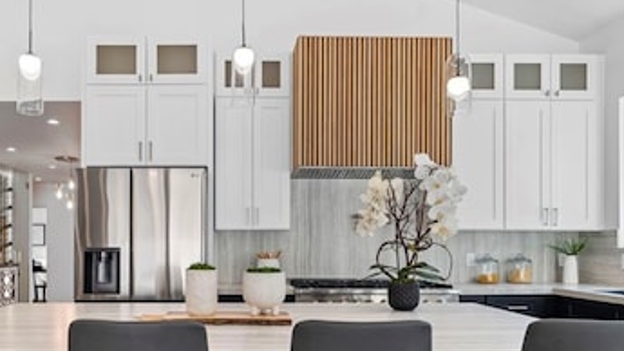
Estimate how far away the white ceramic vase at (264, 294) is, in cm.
240.2
